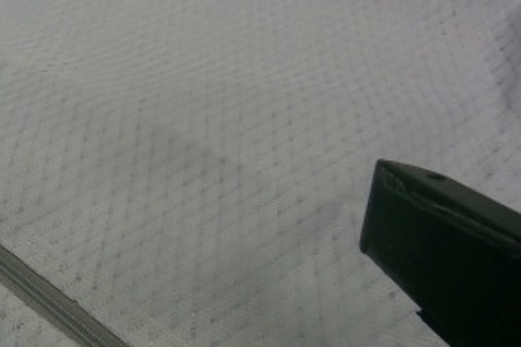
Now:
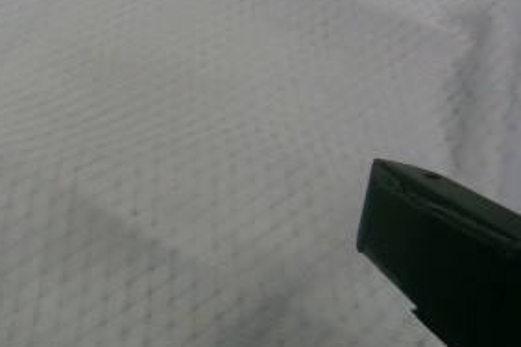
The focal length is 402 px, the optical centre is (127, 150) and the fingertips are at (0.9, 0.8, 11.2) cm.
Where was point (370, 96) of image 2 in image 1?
[420, 50]
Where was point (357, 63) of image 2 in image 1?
[408, 23]
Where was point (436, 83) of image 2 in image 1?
[489, 36]
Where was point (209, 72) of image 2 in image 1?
[266, 36]
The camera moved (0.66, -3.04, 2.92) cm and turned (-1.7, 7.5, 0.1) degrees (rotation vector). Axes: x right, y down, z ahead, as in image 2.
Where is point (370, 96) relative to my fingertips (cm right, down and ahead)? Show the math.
In image 1: (420, 50)
Lens distortion: small
Corrected for the turn = (420, 50) rotated by (1.7, -7.5, -0.1) degrees = (348, 45)
Disparity in y = 45 - 96 = -51 px
Pixels from centre = 45 - 150 = -105 px
Depth = (focal length × move down - pixels from centre × move ahead) / disparity = (402 × (-3.04) - (-105) × 2.92) / (-51) = (-1222.08 - (-306.6)) / (-51) = -915.48 / (-51) = 18.0 cm
Right of the camera = (x - centre x) × depth / focal length = (370 - 127) × 18.0 / 402 = 10.9 cm
Down from the camera = (y - centre y) × depth / focal length = (96 - 150) × 18.0 / 402 = -2.4 cm
From the fingertips = (right, down, depth) - fingertips = (10.9, -2.4, 18.0) - (0.9, 0.8, 11.2) = (10.0, -3.2, 6.8) cm
Between the fingers? no
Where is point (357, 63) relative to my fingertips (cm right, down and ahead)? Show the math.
In image 1: (408, 23)
Lens distortion: small
Corrected for the turn = (408, 23) rotated by (1.7, -7.5, -0.1) degrees = (338, 20)
Disparity in y = 20 - 63 = -43 px
Pixels from centre = 20 - 150 = -130 px
Depth = (focal length × move down - pixels from centre × move ahead) / disparity = (402 × (-3.04) - (-130) × 2.92) / (-43) = (-1222.08 - (-379.6)) / (-43) = -842.48 / (-43) = 19.6 cm
Right of the camera = (x - centre x) × depth / focal length = (357 - 127) × 19.6 / 402 = 11.2 cm
Down from the camera = (y - centre y) × depth / focal length = (63 - 150) × 19.6 / 402 = -4.2 cm
From the fingertips = (right, down, depth) - fingertips = (11.2, -4.2, 19.6) - (0.9, 0.8, 11.2) = (10.3, -5.0, 8.4) cm
Between the fingers? no
